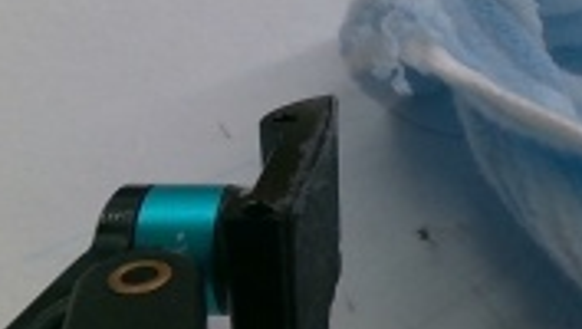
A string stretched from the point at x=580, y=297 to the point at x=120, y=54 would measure 14 centimeters.
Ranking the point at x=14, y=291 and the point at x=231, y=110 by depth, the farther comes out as the point at x=231, y=110.
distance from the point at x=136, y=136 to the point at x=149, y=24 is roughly 4 centimeters
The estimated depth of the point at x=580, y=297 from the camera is 16 centimeters.
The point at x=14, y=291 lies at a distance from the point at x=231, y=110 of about 7 centimeters.
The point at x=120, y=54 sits 20 centimeters from the camera.
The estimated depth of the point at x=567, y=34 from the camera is 20 centimeters.
